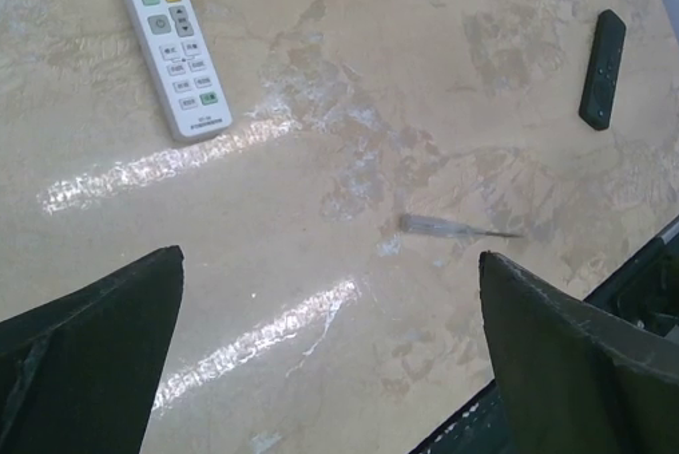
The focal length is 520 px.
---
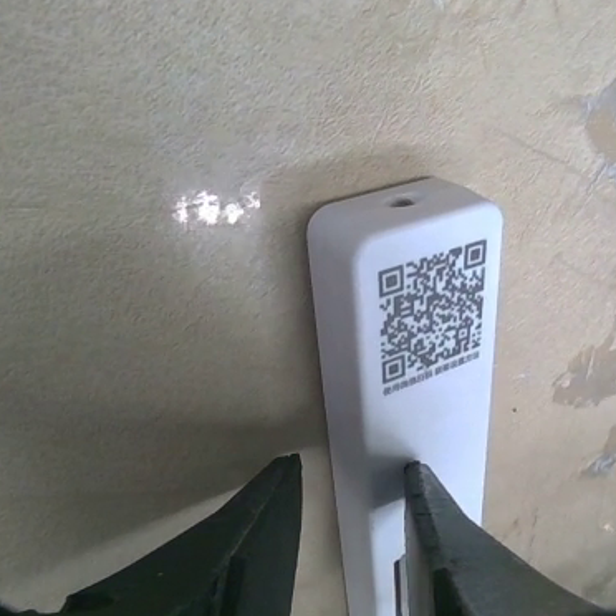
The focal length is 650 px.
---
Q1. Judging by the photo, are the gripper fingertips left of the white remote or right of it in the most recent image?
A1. Left

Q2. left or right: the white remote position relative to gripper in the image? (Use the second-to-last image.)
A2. Left

